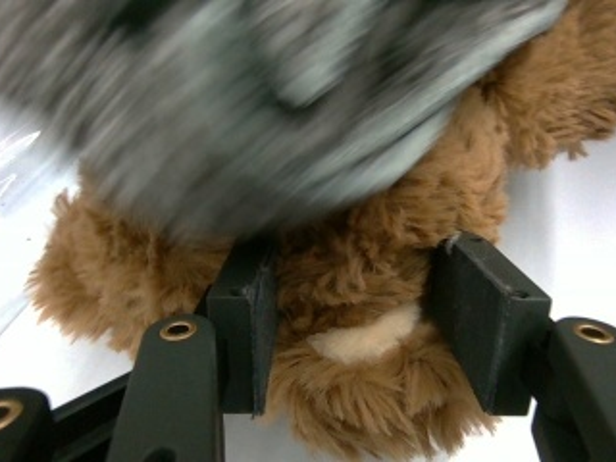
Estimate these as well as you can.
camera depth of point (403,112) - 0.085 metres
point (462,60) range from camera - 0.085 metres
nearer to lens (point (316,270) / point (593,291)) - point (316,270)
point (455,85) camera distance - 0.087 metres
